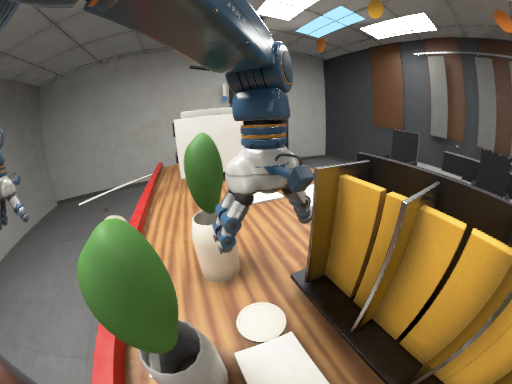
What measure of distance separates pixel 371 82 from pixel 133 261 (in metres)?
5.16

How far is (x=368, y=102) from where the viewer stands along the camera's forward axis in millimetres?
3802

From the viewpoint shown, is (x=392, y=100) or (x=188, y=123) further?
(x=392, y=100)

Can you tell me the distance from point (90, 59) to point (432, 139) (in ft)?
23.30

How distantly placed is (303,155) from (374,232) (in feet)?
17.88

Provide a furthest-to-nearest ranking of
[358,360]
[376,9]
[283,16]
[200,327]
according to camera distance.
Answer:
[283,16] → [376,9] → [200,327] → [358,360]

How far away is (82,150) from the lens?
123.90 inches

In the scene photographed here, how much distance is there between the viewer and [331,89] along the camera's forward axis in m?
4.81

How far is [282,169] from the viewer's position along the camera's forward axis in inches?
8.54

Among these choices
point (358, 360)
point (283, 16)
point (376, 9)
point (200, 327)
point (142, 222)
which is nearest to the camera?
point (358, 360)

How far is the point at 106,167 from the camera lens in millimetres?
3533

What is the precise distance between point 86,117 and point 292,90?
523.5 cm

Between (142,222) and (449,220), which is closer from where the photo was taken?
(449,220)

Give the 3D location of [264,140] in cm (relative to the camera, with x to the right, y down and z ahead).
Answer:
(1.0, -5.9, 21.8)

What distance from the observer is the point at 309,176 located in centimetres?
18.2

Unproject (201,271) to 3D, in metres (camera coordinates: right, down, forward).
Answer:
(-0.154, 0.225, 0.503)

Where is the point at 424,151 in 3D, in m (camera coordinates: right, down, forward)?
(3.362, -0.808, 2.781)

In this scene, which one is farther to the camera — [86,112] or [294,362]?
[86,112]

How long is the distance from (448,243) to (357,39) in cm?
474.4

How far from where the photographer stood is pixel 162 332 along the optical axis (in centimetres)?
12.6

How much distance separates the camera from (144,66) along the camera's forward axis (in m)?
3.17

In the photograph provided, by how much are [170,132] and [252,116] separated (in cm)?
436.8

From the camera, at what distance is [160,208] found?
3.014 ft
